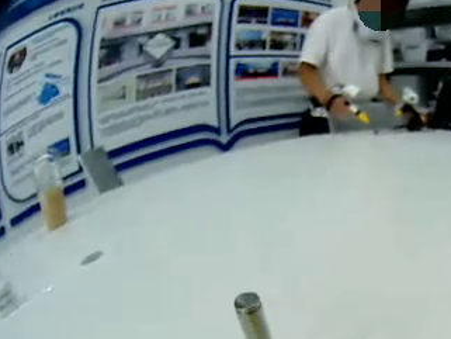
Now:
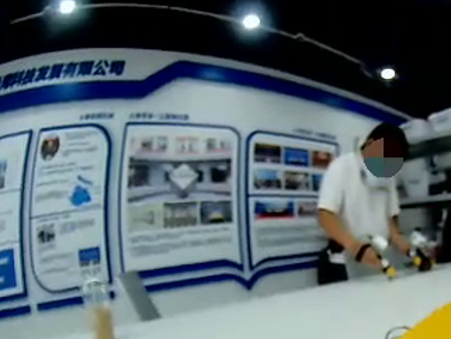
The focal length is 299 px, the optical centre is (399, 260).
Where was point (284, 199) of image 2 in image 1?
[268, 58]
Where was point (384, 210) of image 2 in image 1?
[375, 65]
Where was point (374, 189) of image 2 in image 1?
[366, 42]
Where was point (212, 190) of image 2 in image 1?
[190, 55]
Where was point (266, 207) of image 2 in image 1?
[248, 67]
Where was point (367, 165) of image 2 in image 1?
[361, 17]
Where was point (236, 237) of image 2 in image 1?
[214, 100]
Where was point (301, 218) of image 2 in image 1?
[285, 78]
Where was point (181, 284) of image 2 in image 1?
[155, 156]
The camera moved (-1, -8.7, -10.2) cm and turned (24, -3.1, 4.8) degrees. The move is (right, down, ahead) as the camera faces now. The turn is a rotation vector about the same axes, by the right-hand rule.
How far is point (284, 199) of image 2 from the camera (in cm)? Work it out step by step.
Same point in image 1: (268, 58)
Lens distortion: too large to triangulate
Estimated depth ≈ 235.5 cm
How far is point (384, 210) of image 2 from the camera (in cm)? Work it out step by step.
Same point in image 1: (375, 65)
Lens distortion: too large to triangulate
Estimated depth ≈ 159.8 cm
